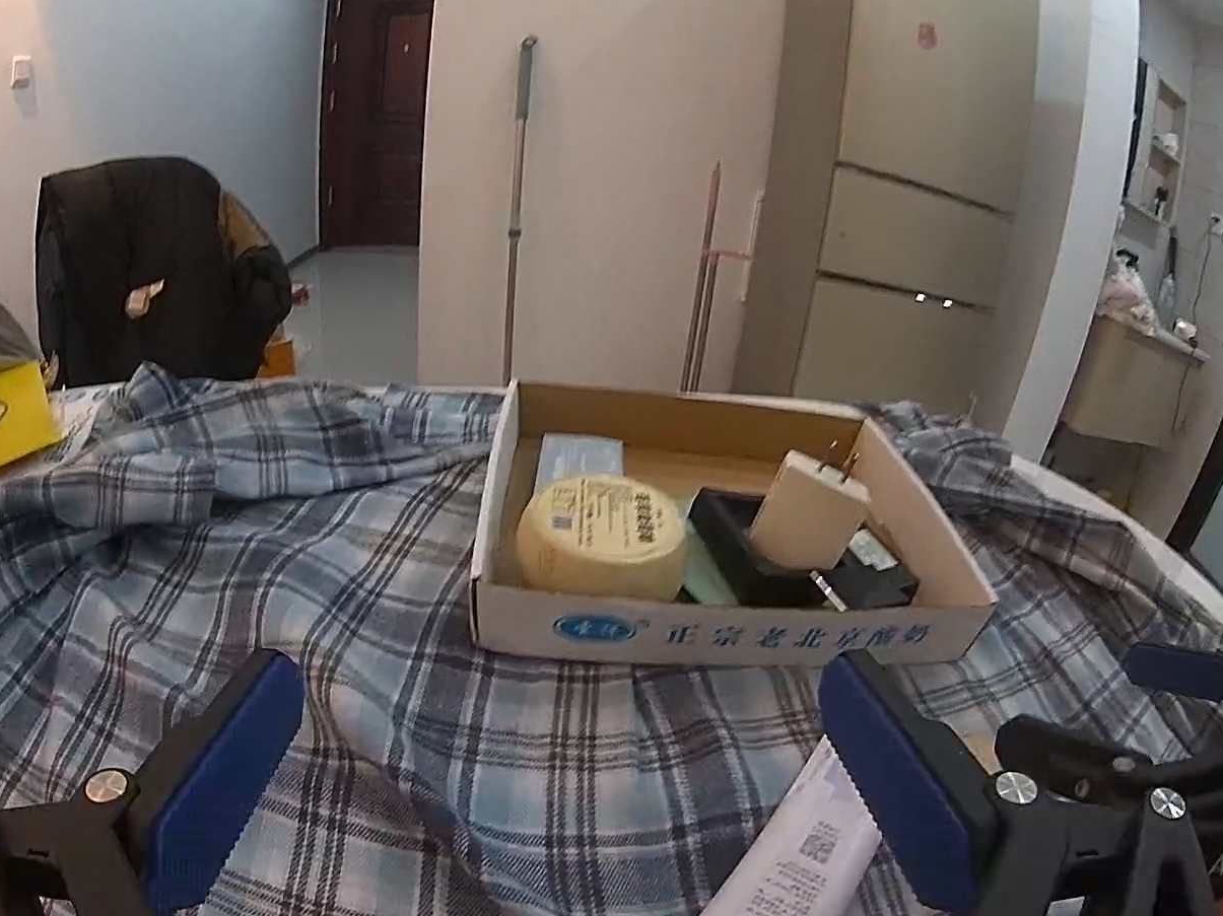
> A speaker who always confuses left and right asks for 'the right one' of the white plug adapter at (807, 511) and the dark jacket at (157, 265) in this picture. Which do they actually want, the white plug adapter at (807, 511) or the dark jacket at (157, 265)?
the dark jacket
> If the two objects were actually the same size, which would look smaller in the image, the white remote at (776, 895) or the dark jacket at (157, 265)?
the dark jacket
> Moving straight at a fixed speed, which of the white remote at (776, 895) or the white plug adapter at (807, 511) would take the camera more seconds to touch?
the white plug adapter
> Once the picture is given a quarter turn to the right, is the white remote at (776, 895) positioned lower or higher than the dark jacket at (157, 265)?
lower
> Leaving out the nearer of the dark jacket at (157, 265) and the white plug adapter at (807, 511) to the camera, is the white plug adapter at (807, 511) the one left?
no
